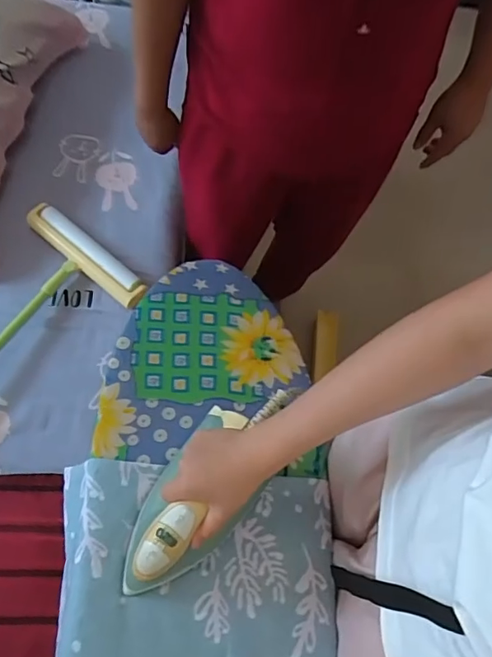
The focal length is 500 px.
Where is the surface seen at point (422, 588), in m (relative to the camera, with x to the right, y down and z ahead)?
(0.143, 0.214, 0.404)

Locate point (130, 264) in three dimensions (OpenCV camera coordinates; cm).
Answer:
(-22.7, -11.9, 96.7)

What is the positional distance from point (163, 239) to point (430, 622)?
80.6 centimetres

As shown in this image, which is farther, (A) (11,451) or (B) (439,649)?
(A) (11,451)

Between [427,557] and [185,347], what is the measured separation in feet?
1.282

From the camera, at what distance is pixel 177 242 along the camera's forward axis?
103.4cm

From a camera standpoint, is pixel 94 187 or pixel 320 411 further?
pixel 94 187

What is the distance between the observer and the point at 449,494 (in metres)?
0.424

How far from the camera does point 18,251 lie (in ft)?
3.053

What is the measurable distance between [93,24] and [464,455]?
47.40 inches

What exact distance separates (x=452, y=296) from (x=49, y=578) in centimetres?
62.6

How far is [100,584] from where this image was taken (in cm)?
51.2

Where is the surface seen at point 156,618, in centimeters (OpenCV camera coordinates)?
(-9.9, 32.7, 51.0)

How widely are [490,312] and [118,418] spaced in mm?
425

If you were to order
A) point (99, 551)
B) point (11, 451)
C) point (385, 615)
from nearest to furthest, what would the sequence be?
point (385, 615)
point (99, 551)
point (11, 451)

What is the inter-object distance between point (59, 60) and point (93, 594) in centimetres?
108.0

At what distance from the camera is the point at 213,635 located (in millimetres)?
513

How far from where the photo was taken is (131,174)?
1.059 metres

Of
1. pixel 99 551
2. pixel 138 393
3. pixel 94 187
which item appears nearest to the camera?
pixel 99 551

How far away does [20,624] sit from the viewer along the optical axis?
0.606m

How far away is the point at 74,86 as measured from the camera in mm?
1112

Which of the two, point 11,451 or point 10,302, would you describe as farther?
point 10,302

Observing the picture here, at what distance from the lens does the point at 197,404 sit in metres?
0.645
